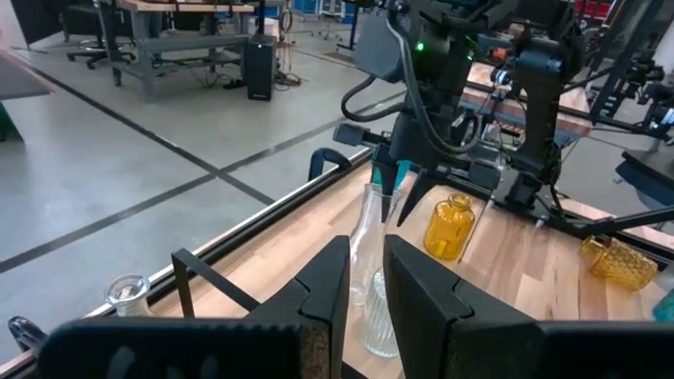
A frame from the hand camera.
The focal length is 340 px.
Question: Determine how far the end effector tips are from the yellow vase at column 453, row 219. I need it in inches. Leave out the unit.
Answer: 16.6

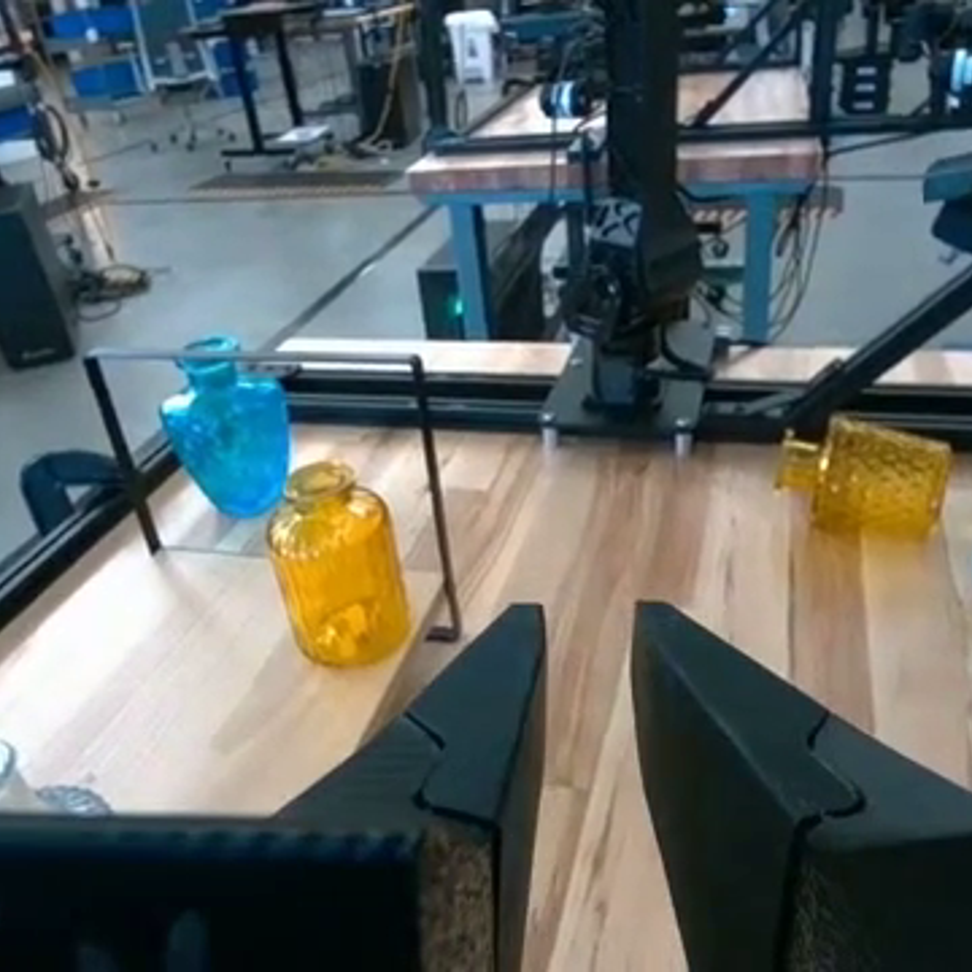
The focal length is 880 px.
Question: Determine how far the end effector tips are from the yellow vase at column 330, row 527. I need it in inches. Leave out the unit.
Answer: 12.8

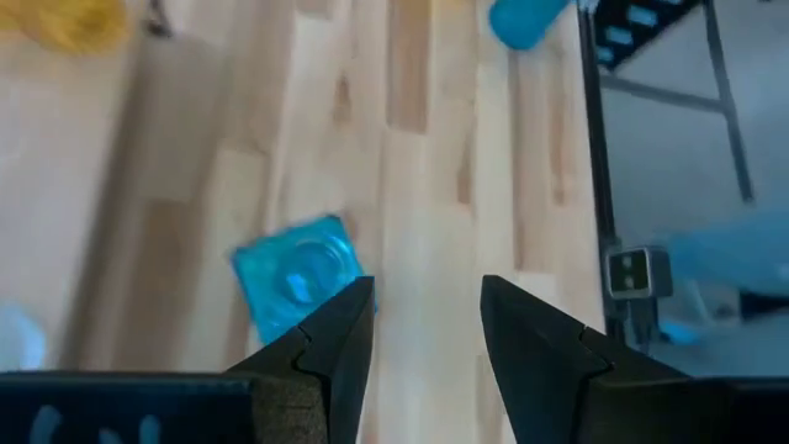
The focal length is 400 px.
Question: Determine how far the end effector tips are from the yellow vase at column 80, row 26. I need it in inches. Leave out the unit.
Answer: 11.3

